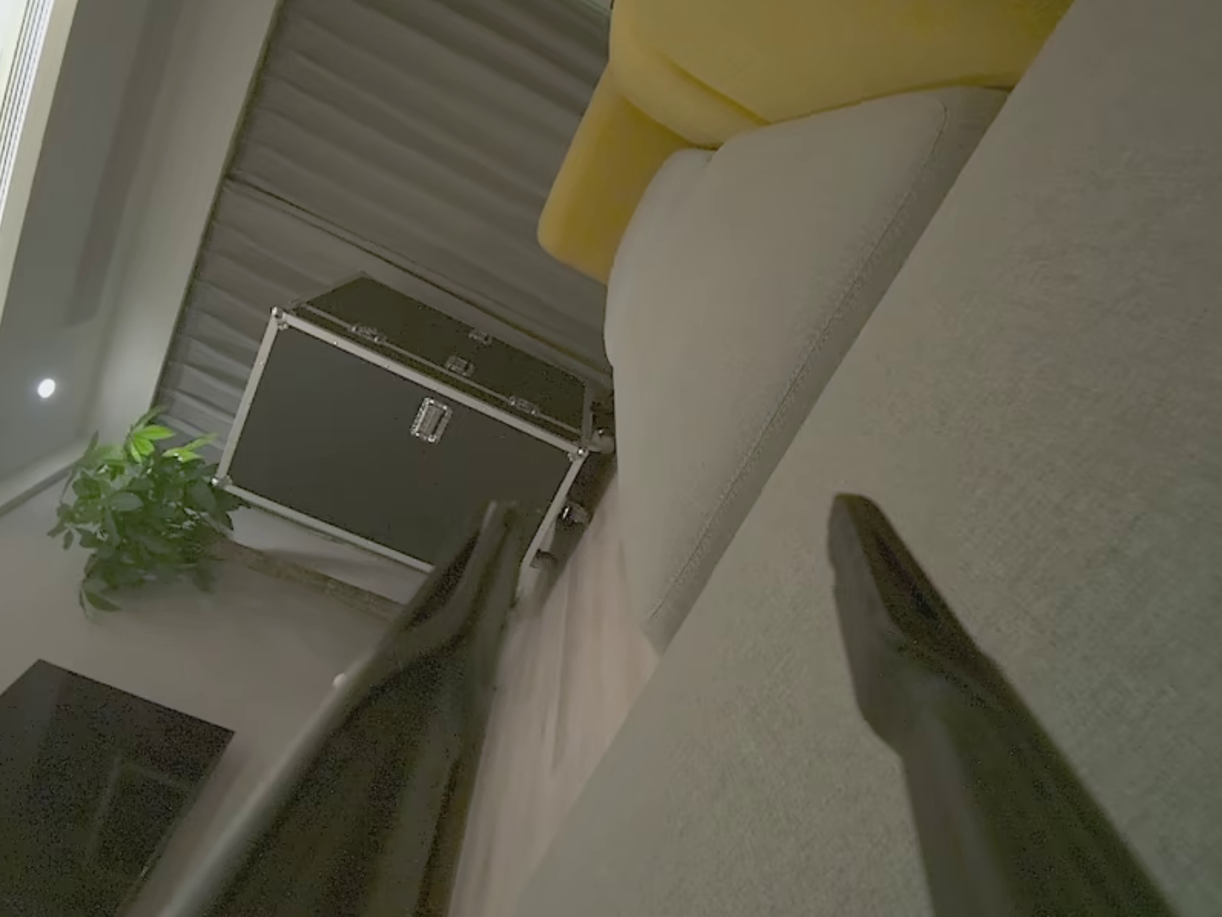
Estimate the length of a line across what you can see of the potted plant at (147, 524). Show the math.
Real span ~ 63.9 cm
Edges: (108, 444), (175, 581)
Span in pixels = sqrt((175 - 108)**2 + (581 - 444)**2) = 153 px
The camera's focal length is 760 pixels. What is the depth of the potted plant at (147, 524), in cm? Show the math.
Distance = focal length * real span / span in pixels = 760 * 63.9 / 153 = 317.4 cm
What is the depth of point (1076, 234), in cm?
27.3
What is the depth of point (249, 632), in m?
3.271
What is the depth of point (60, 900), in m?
2.013
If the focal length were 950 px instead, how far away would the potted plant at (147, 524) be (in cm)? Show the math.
Distance = focal length * real span / span in pixels = 950 * 63.9 / 153 = 396.8 cm
